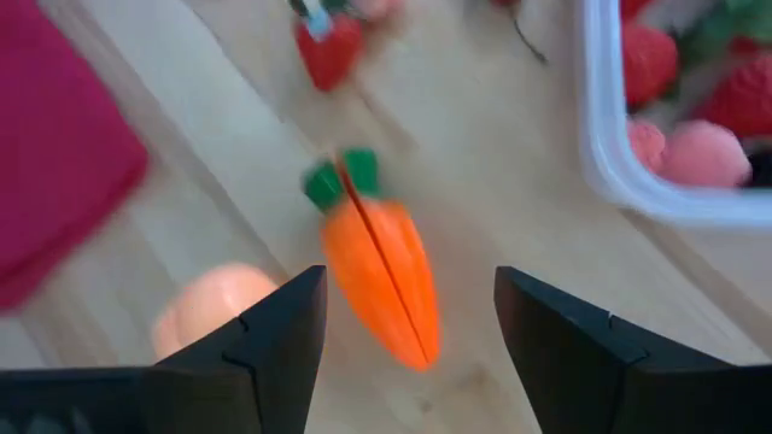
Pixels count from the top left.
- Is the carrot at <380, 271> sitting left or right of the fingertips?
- Left.
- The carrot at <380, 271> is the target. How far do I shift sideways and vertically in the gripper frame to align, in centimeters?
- Left by 1.3 centimetres, then down by 2.2 centimetres.
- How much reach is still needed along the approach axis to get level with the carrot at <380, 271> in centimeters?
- 4.9 centimetres.
